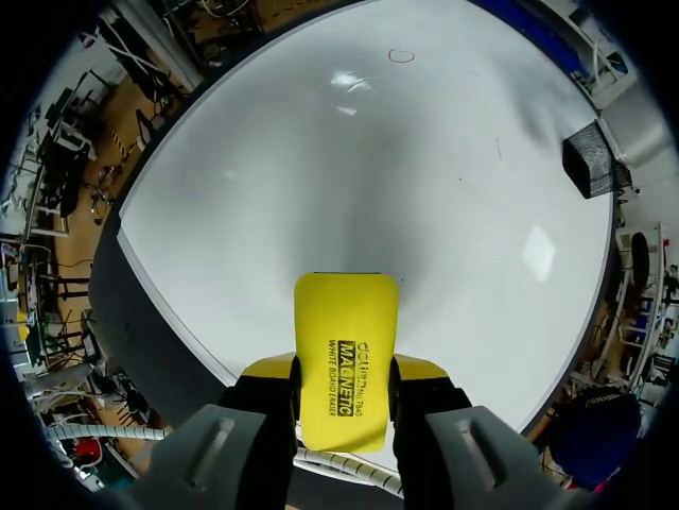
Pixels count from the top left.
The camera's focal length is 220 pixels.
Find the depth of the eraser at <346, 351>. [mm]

It's about 91 millimetres away.

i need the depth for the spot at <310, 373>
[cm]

Its depth is about 9 centimetres.

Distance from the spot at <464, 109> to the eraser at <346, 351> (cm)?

roughly 25 centimetres

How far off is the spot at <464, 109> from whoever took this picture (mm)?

Roughly 172 millimetres from the viewpoint.

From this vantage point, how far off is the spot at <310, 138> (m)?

0.17 metres or so.

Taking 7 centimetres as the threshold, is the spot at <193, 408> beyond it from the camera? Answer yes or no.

yes

